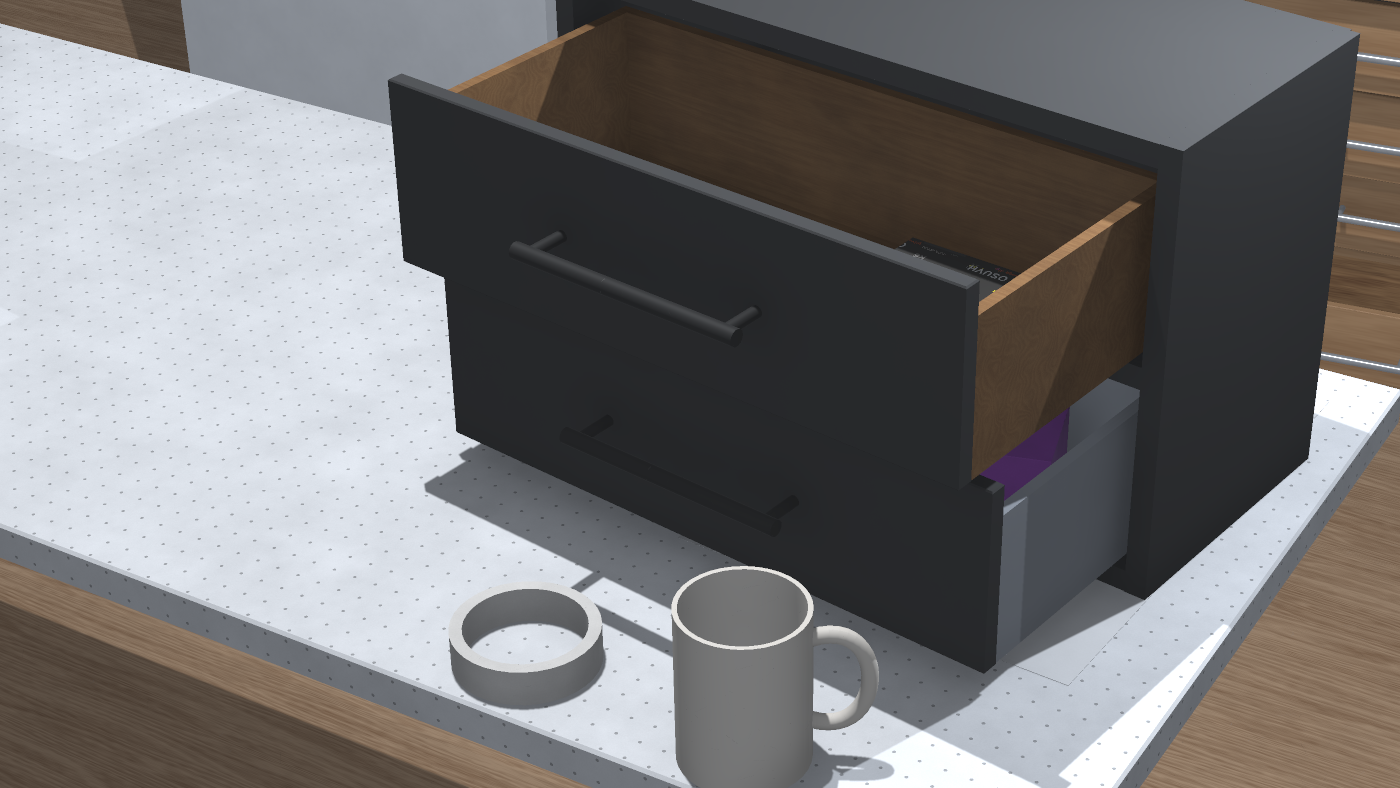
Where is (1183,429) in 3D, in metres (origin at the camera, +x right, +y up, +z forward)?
(0.292, -0.021, 1.567)

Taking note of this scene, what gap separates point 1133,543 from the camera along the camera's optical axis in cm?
159.1

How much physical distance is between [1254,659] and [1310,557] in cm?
22.6

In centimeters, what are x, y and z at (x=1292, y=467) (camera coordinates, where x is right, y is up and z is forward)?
(39.3, -4.9, 172.2)

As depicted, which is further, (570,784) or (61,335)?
(570,784)

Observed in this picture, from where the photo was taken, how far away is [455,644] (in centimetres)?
153.9

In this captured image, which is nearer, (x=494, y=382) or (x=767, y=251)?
(x=767, y=251)

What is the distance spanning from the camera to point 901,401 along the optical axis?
1.419 metres

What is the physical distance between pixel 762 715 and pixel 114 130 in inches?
40.69

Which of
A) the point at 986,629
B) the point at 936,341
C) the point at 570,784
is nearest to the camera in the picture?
the point at 936,341

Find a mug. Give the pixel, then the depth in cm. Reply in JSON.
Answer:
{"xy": [753, 689], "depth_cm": 141.3}

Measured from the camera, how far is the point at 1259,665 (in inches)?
116.12

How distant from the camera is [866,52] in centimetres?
157.0

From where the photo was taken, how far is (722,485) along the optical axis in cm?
159.9

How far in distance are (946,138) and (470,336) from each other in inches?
13.40

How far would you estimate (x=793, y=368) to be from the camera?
4.802ft

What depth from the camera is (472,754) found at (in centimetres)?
283.9

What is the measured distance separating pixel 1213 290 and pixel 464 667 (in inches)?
19.49
